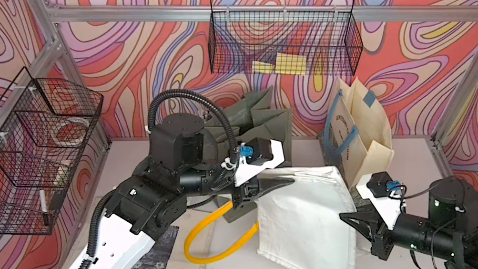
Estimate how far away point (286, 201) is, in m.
0.710
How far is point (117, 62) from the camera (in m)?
1.039
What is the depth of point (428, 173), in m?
1.202
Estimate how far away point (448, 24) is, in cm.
96.1
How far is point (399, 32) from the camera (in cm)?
99.0
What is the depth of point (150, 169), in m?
0.492
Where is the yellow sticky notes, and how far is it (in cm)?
(283, 61), 92.7 cm
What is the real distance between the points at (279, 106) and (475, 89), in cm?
60.9
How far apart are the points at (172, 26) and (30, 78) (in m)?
0.378
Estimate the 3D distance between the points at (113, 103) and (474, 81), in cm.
113.3
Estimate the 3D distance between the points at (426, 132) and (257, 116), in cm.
70.6
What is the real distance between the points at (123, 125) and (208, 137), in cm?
84.4
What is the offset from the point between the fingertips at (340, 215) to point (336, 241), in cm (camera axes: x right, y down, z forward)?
0.0, 5.4, 3.0
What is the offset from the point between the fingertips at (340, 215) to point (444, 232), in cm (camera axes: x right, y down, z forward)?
11.4, 0.6, -15.1
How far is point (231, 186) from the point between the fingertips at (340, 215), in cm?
23.8
